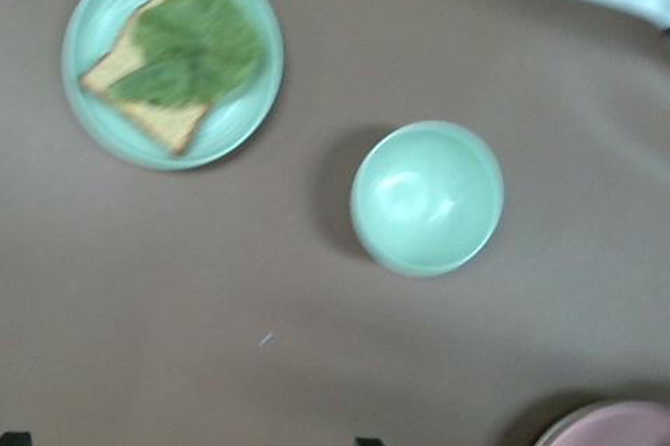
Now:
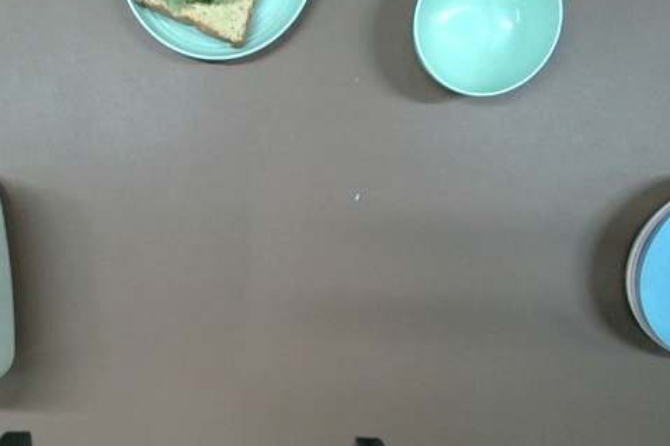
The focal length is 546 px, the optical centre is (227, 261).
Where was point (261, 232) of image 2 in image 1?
[157, 351]
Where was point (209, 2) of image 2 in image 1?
[156, 103]
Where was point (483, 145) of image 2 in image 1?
[404, 314]
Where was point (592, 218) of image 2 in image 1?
[496, 412]
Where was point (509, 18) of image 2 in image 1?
[450, 198]
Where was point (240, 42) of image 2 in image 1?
[179, 151]
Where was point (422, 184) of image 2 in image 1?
[335, 340]
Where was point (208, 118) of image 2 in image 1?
[128, 219]
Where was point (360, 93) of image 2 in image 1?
[291, 232]
